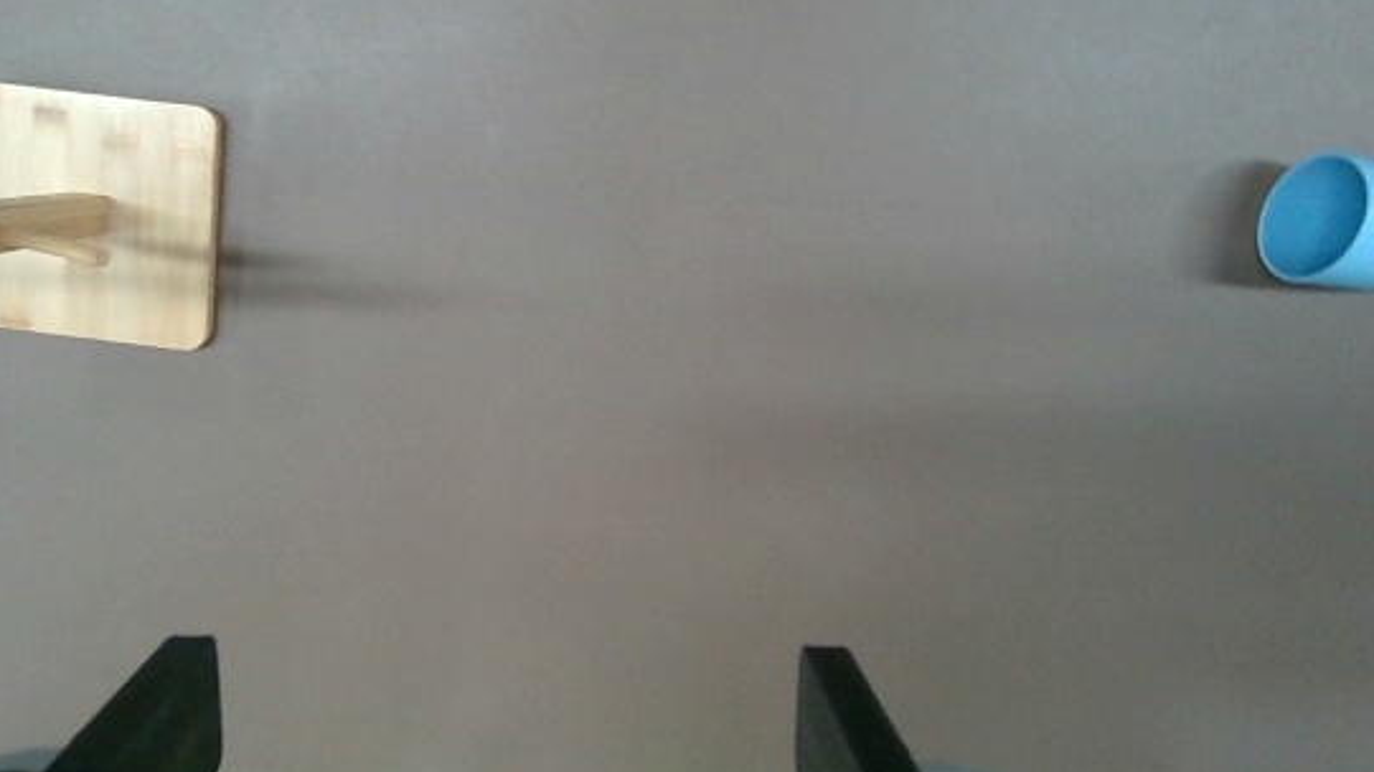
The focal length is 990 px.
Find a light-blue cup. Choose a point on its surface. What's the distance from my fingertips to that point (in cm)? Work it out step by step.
Where the fingertips would meet: at (510, 700), depth ≈ 16.4 cm
Light-blue cup: at (1316, 222), depth ≈ 60.6 cm
Forward = object depth - fingertip depth = 60.6 - 16.4 = 44.2 cm
Right of the fingertips ≈ 47.3 cm
Down from the fingertips ≈ -12.8 cm
Total distance = √(forward² + right² + down²) = √(44.2² + 47.3² + (-12.8)²) = 66.0 cm
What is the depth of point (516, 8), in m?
0.615
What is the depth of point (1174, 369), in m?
0.640
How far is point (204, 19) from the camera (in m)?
0.622
